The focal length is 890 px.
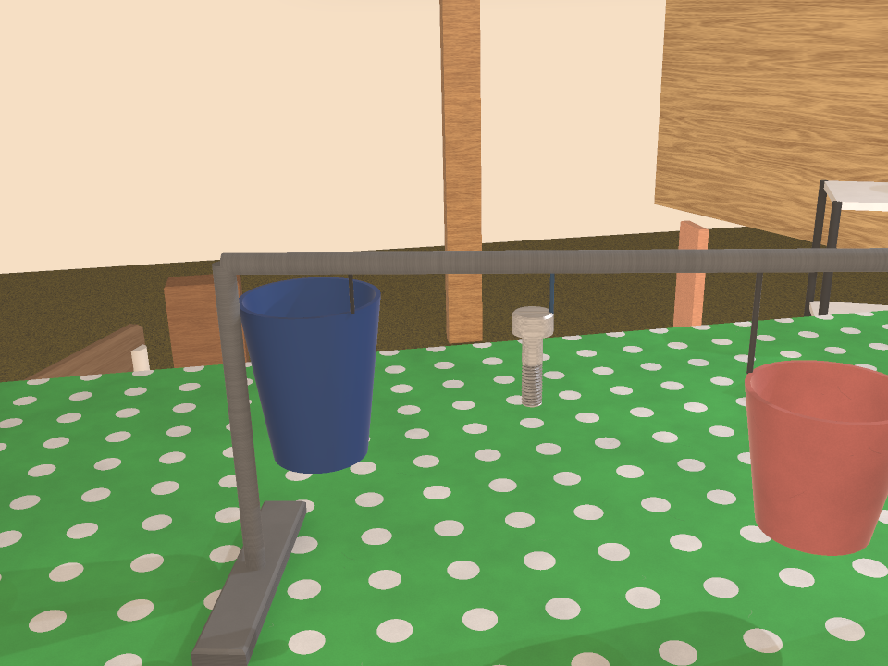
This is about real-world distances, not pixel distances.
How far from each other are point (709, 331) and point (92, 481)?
64.4 cm

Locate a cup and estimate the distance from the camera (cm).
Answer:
[314,368], 49.7 cm

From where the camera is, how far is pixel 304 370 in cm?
49.7

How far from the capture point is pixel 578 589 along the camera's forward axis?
542 millimetres

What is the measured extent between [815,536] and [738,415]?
31.7cm

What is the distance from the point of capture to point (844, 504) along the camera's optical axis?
0.449m

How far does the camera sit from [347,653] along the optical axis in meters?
0.492

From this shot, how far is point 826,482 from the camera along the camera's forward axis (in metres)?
0.445

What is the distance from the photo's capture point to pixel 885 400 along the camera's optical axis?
0.481m

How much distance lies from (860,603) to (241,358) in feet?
1.277

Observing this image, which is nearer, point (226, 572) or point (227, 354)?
point (227, 354)

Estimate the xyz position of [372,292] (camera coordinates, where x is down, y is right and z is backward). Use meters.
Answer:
(-0.024, -0.043, -0.537)

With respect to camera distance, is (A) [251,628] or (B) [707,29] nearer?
(A) [251,628]

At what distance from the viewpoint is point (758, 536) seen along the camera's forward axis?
1.947ft

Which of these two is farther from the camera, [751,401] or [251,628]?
[251,628]

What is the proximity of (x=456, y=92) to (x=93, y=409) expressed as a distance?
269.1cm

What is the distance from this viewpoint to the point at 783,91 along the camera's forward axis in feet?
16.679

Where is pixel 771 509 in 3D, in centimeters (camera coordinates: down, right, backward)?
(9.4, 17.5, -47.3)
